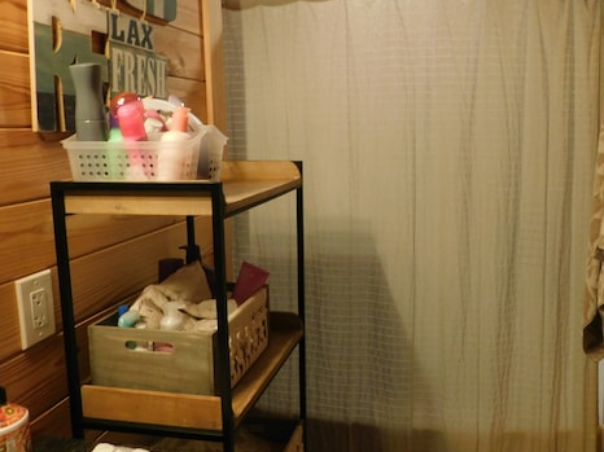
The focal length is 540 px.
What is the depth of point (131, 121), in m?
0.919
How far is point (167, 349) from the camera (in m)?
0.992
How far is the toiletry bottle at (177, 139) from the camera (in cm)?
91.0
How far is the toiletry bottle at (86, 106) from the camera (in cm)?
92.6
